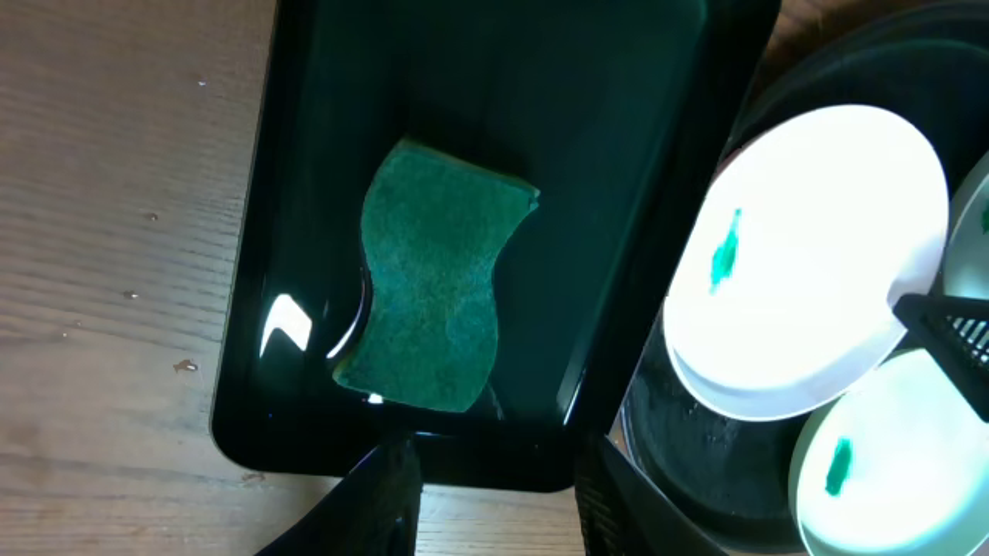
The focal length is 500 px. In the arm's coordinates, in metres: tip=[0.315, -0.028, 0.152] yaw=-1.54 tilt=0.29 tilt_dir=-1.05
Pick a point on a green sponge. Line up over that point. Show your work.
Green sponge: at (435, 278)
Where the gripper would land: (417, 262)
Error right in the image ≈ 0.008 m
Error up in the image ≈ -0.008 m
Image right, in the arm's axes = (cos(yaw), sin(yaw)) = (cos(-1.54), sin(-1.54)) = (0.031, -1.000)
Image up, in the arm's axes = (-sin(yaw), cos(yaw)) = (1.000, 0.031)
Move = error right · image right + error up · image up = 0.008 · (0.031, -1.000) + (-0.008) · (1.000, 0.031) = (-0.008, -0.008) m
New position = tip + move = (0.315, -0.028) + (-0.008, -0.008) = (0.307, -0.036) m
Distance to move = √((-0.008)² + (-0.008)²) = 0.011 m
Already lined up (within 0.02 m)? 0.011 < 0.02, so yes
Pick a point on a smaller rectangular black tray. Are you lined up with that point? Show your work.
Smaller rectangular black tray: at (309, 187)
Where the gripper would land: (417, 262)
Error right in the image ≈ -0.043 m
Error up in the image ≈ 0.029 m
Image right, in the arm's axes = (cos(yaw), sin(yaw)) = (cos(-1.54), sin(-1.54)) = (0.031, -1.000)
Image up, in the arm's axes = (-sin(yaw), cos(yaw)) = (1.000, 0.031)
Move = error right · image right + error up · image up = -0.043 · (0.031, -1.000) + 0.029 · (1.000, 0.031) = (0.028, 0.044) m
New position = tip + move = (0.315, -0.028) + (0.028, 0.044) = (0.343, 0.016) m
Distance to move = √(0.028² + 0.044²) = 0.052 m
Lined up (within 0.02 m)? 0.052 ≥ 0.02, so no
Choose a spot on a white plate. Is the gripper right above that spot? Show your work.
White plate: at (819, 261)
Where the gripper would land: (417, 262)
Error right in the image ≈ 0.240 m
Error up in the image ≈ -0.019 m
Image right, in the arm's axes = (cos(yaw), sin(yaw)) = (cos(-1.54), sin(-1.54)) = (0.031, -1.000)
Image up, in the arm's axes = (-sin(yaw), cos(yaw)) = (1.000, 0.031)
Move = error right · image right + error up · image up = 0.240 · (0.031, -1.000) + (-0.019) · (1.000, 0.031) = (-0.012, -0.241) m
New position = tip + move = (0.315, -0.028) + (-0.012, -0.241) = (0.303, -0.269) m
Distance to move = √((-0.012)² + (-0.241)²) = 0.241 m
Lined up (within 0.02 m)? 0.241 ≥ 0.02, so no
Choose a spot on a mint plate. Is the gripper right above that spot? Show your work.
Mint plate: at (864, 465)
Where the gripper would land: (417, 262)
Error right in the image ≈ 0.315 m
Error up in the image ≈ -0.177 m
Image right, in the arm's axes = (cos(yaw), sin(yaw)) = (cos(-1.54), sin(-1.54)) = (0.031, -1.000)
Image up, in the arm's axes = (-sin(yaw), cos(yaw)) = (1.000, 0.031)
Move = error right · image right + error up · image up = 0.315 · (0.031, -1.000) + (-0.177) · (1.000, 0.031) = (-0.167, -0.320) m
New position = tip + move = (0.315, -0.028) + (-0.167, -0.320) = (0.148, -0.348) m
Distance to move = √((-0.167)² + (-0.320)²) = 0.361 m
Lined up (within 0.02 m)? 0.361 ≥ 0.02, so no
